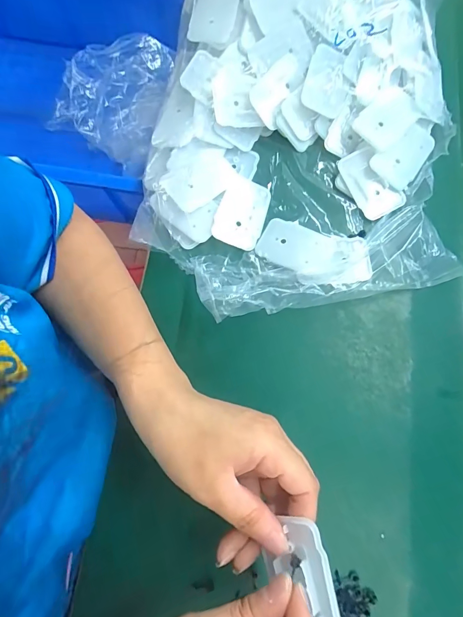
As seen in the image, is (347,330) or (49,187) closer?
(49,187)

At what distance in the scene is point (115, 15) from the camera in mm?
647

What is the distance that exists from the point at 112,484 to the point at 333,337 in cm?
21.6

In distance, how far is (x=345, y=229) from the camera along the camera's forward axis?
0.340 m

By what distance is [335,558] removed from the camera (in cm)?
27.9

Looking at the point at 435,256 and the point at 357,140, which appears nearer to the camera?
the point at 435,256

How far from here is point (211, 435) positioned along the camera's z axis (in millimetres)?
199

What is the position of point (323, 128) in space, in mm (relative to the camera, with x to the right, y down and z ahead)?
(94, -184, 358)

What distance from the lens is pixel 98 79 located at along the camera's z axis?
65.0 cm

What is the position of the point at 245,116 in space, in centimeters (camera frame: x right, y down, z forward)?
(1.4, -19.0, 35.1)

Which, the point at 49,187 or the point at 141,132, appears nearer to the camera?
the point at 49,187

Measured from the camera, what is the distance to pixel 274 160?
0.364 m

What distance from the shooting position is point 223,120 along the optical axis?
13.71 inches

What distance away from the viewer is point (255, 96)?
0.344 m

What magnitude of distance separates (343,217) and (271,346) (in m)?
0.144

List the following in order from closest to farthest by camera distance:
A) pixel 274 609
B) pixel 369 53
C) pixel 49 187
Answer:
1. pixel 274 609
2. pixel 49 187
3. pixel 369 53

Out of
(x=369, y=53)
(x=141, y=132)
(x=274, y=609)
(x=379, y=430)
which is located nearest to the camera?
(x=274, y=609)

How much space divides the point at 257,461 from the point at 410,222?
0.238 m

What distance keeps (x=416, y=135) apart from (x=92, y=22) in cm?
63.6

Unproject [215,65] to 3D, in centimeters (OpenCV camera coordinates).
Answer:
(-1.5, -24.2, 35.3)

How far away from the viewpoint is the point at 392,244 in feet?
1.033

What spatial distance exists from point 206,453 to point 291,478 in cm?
5.1

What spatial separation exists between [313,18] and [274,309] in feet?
0.956
